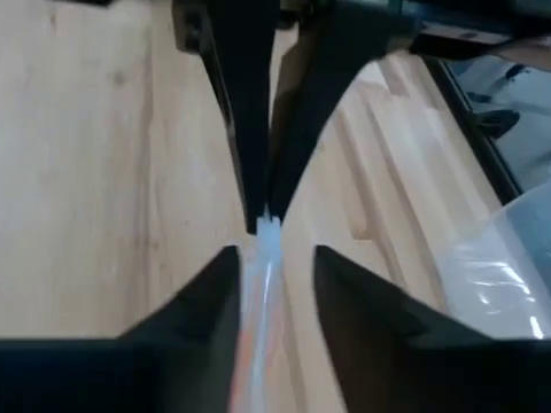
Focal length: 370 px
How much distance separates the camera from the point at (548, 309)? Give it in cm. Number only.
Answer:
40.7
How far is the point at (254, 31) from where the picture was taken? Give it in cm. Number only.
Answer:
10.8
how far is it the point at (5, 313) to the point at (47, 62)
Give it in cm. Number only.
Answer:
22.9
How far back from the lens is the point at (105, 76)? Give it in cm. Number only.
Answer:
33.9
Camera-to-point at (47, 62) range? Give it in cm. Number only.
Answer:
32.2
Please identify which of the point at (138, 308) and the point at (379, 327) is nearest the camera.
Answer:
point at (379, 327)
